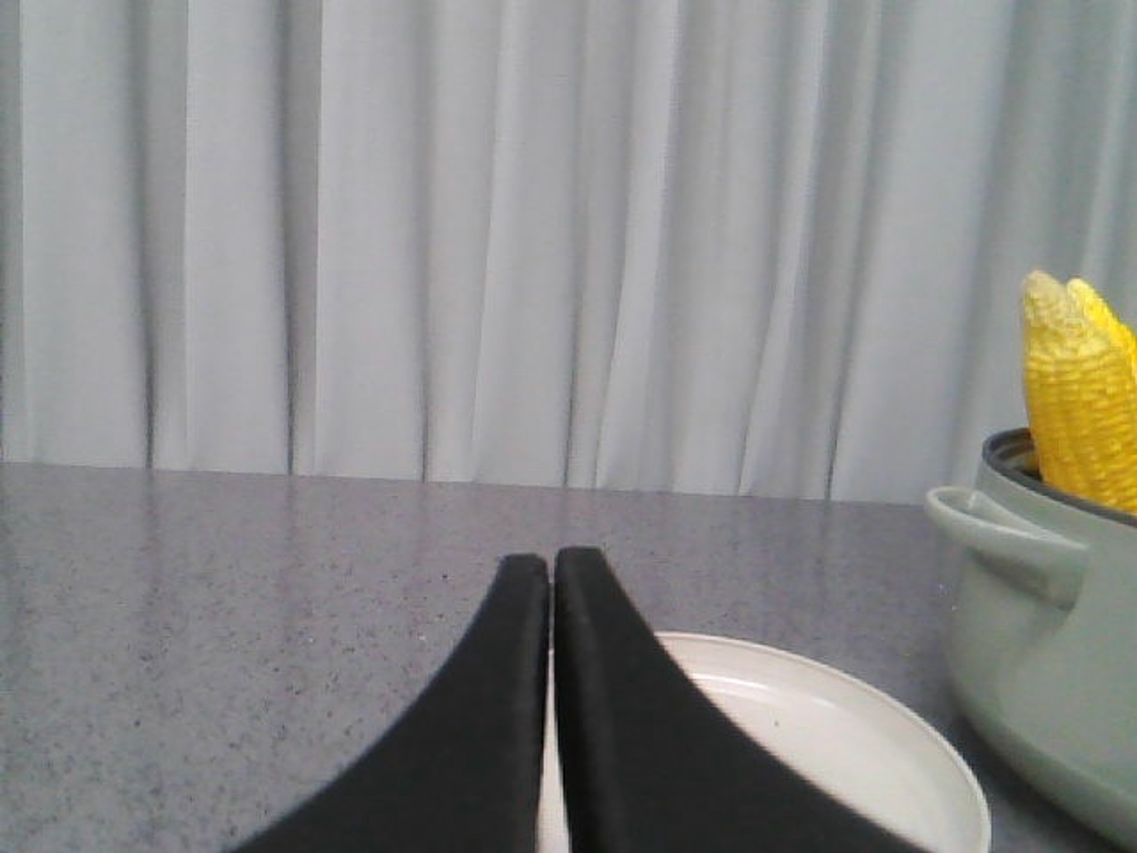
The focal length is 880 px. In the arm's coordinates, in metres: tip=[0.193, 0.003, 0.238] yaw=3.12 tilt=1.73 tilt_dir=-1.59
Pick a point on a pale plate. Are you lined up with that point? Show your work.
Pale plate: at (846, 736)
Where the gripper would land, going straight down: below the image
Offset right in the image ≈ 0.146 m
Offset up in the image ≈ 0.235 m
Image right, in the arm's axes = (cos(yaw), sin(yaw)) = (cos(3.12), sin(3.12)) = (-1.000, 0.022)
Image up, in the arm's axes = (-sin(yaw), cos(yaw)) = (-0.022, -1.000)
Move = offset right × image right + offset up × image up = 0.146 × (-1.000, 0.022) + 0.235 × (-0.022, -1.000) = (-0.151, -0.232) m
Target = tip + move = (0.193, 0.003) + (-0.151, -0.232) = (0.042, -0.229) m
Length of the move = √((-0.151)² + (-0.232)²) = 0.277 m
Lined up (within 0.02 m)? 0.277 ≥ 0.02, so no
